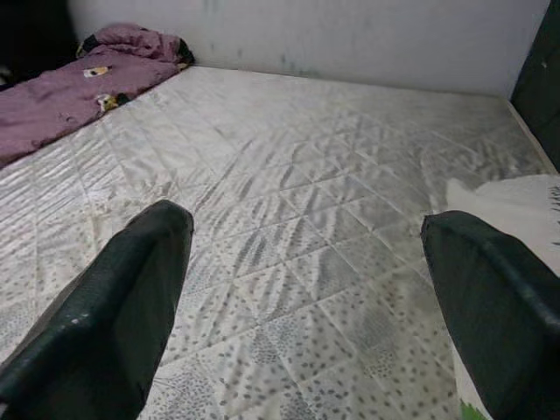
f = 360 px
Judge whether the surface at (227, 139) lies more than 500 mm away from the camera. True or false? True.
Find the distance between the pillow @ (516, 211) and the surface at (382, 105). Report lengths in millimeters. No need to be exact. 740 mm.
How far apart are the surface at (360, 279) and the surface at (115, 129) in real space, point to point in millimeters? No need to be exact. 816 mm.
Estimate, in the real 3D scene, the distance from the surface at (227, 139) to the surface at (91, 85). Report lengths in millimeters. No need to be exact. 610 mm.
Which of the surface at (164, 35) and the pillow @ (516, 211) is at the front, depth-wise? The pillow @ (516, 211).
